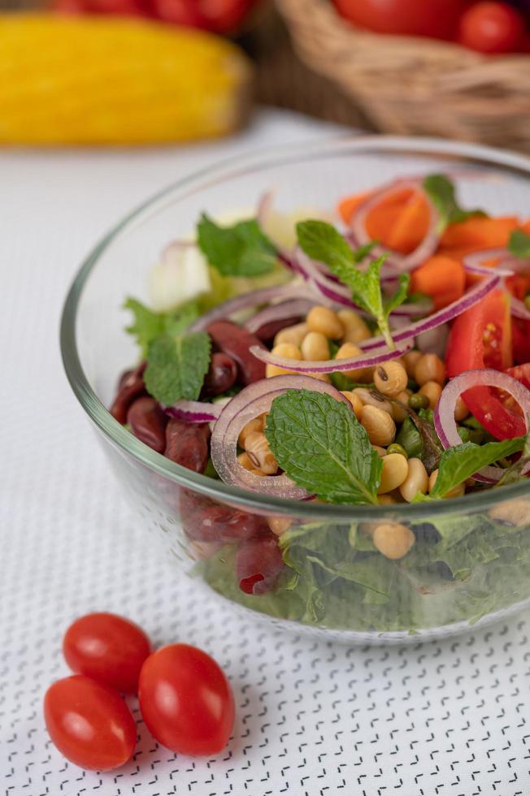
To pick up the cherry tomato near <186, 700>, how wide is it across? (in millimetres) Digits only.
27

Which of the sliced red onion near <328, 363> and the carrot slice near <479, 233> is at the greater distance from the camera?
carrot slice

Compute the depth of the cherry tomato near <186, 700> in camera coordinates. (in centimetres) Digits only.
39.0

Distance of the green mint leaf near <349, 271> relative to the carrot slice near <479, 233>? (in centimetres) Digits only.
7.4

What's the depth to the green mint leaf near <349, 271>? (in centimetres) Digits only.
44.1

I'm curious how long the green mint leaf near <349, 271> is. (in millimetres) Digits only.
51

